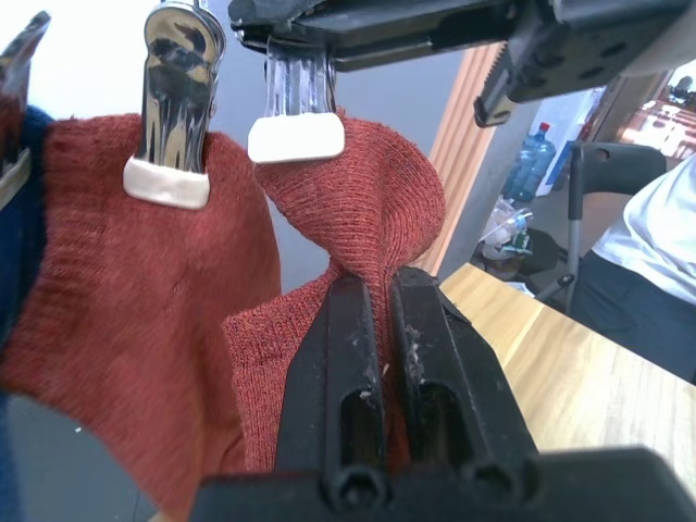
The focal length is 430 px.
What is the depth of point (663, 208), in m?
0.833
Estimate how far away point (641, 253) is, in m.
0.841
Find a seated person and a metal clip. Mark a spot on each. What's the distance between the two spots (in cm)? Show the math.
Seated person: pixel (653, 250), depth ≈ 83.0 cm
Metal clip: pixel (172, 103), depth ≈ 10.5 cm
Difference across the image ≈ 63.1 cm
Depth difference = 83.0 - 10.5 = 72.5 cm
Total distance = sqrt(difference across the image^2 + depth difference^2) = sqrt(63.1^2 + 72.5^2) = 96.1 cm
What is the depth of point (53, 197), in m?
0.113
